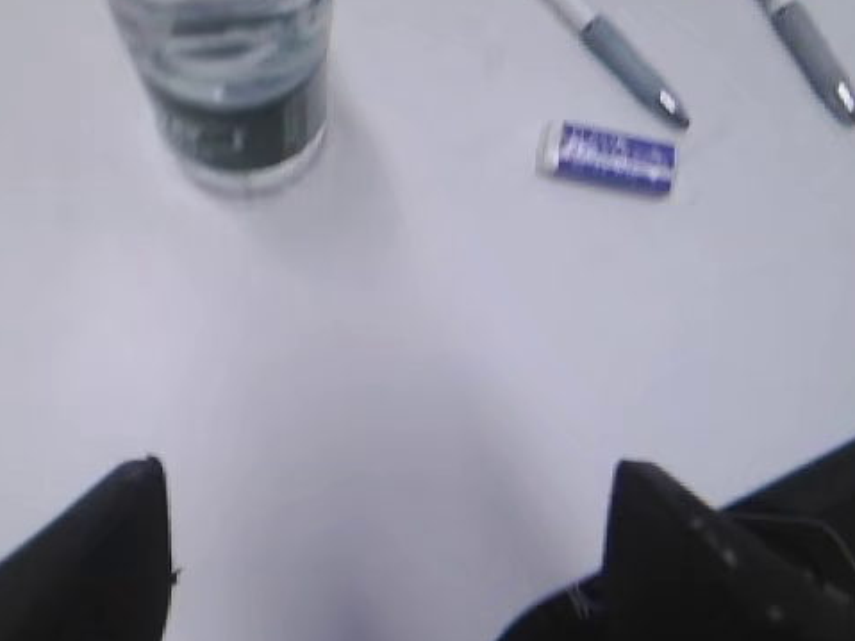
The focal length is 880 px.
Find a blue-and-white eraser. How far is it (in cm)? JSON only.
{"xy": [607, 154], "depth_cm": 32.4}
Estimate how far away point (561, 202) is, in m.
0.32
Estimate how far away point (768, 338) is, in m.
0.31
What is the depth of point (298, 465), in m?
0.29
